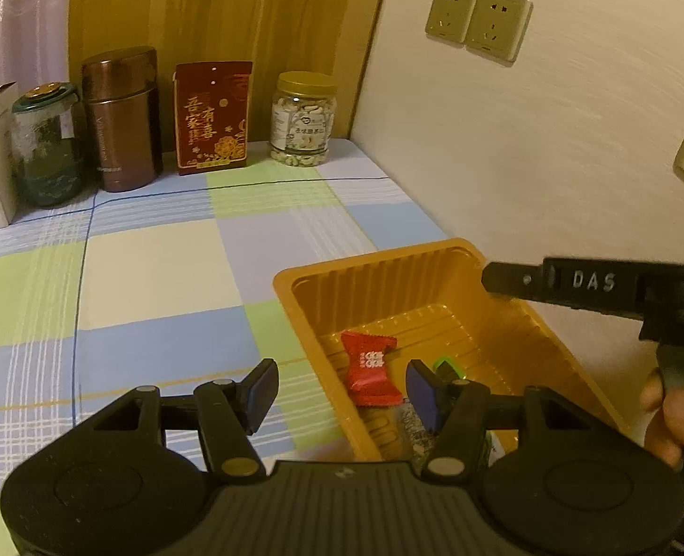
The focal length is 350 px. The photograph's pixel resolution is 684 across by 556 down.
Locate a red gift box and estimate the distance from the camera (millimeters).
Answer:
[212, 117], 422 millimeters

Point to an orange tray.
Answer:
(560, 341)

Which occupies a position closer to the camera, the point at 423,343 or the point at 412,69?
the point at 423,343

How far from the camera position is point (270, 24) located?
17.09 inches

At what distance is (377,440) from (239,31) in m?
0.556

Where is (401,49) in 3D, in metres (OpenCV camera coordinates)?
(0.093, -0.362, 0.468)

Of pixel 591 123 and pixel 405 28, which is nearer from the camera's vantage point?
pixel 591 123

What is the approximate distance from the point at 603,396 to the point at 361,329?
0.765ft

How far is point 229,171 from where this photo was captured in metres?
0.489

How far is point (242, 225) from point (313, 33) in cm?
34.9

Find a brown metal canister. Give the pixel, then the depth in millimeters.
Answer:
(122,119), 357 millimeters

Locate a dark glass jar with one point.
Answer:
[47, 143]

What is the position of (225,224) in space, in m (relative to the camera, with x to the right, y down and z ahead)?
(-0.138, -0.064, 0.402)

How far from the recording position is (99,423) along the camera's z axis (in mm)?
67

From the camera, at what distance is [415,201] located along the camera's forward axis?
52.1 centimetres

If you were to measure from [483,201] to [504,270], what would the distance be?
0.835ft

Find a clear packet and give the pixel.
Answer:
[412,423]

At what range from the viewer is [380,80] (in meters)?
0.534

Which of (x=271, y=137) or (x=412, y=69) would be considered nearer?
(x=412, y=69)

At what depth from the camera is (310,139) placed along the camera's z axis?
0.505 meters

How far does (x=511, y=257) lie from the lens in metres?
0.381

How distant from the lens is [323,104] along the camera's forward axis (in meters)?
0.478

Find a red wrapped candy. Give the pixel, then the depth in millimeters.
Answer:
(370,369), 265 millimeters
